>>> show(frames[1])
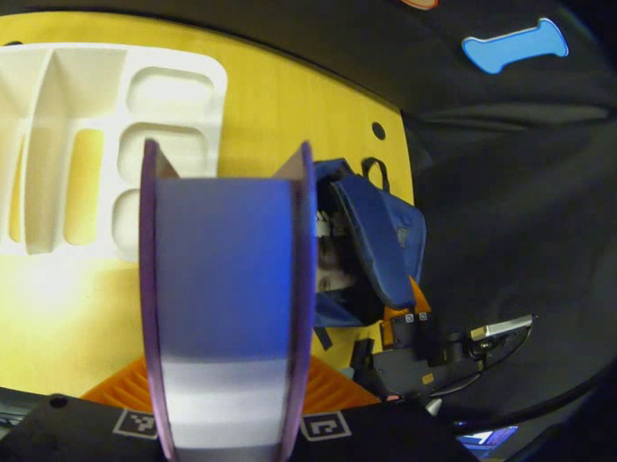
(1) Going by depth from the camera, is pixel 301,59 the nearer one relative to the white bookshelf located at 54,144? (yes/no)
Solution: No.
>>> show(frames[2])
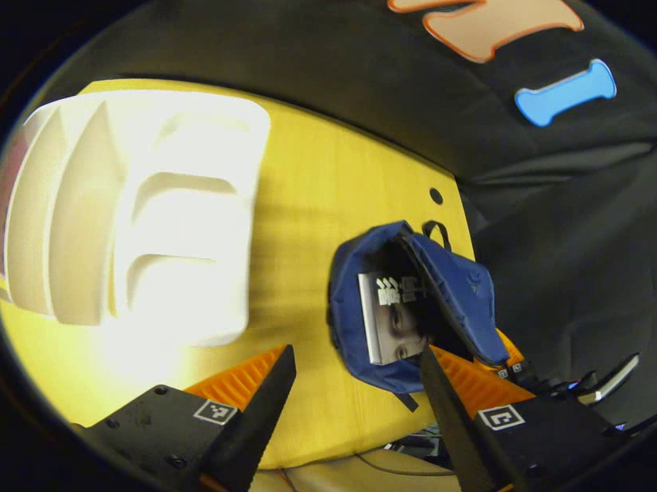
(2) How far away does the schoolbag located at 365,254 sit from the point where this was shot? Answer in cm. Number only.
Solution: 40.3
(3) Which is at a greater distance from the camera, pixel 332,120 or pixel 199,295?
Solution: pixel 332,120
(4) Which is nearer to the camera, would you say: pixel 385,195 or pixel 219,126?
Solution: pixel 219,126
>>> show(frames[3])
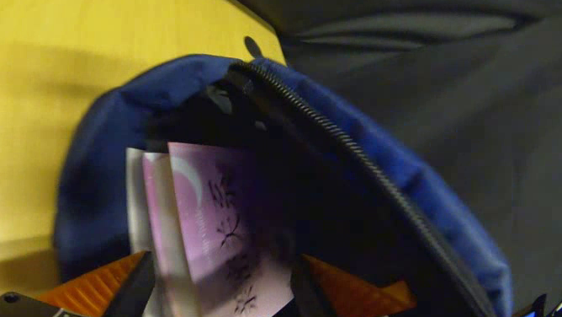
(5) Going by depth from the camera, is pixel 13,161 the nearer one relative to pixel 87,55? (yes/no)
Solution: Yes.
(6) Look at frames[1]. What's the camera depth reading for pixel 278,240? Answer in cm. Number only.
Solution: 6.4
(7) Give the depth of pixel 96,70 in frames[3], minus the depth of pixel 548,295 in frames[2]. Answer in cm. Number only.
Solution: -40.6
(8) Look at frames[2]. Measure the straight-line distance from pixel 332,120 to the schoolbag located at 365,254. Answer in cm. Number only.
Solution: 36.9
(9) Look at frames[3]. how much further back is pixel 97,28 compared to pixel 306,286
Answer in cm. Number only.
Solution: 6.7
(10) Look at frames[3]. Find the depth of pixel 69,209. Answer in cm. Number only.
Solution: 12.7
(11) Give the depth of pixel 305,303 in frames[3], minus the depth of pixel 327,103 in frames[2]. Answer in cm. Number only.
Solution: -32.2
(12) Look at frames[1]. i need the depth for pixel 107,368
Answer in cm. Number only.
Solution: 30.1
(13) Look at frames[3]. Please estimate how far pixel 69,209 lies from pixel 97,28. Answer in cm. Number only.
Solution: 19.0
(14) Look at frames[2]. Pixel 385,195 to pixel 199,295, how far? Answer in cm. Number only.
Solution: 46.0
